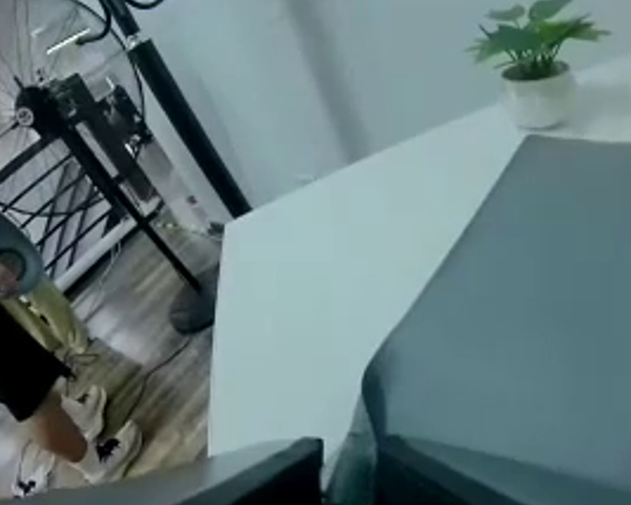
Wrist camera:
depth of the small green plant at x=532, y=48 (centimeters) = 20.8
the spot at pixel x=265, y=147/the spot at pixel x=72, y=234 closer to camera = spot at pixel x=265, y=147
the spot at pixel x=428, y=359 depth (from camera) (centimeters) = 13.5
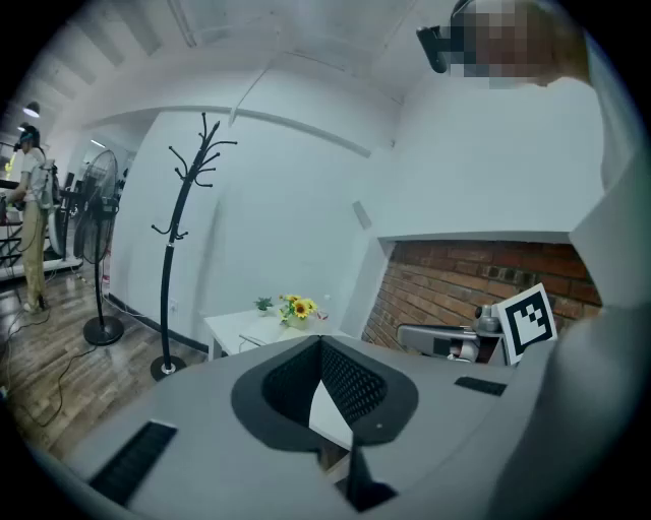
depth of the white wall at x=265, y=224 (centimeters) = 110.2
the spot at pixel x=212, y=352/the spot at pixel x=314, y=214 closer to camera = spot at pixel x=212, y=352
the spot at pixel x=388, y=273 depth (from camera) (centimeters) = 110.7
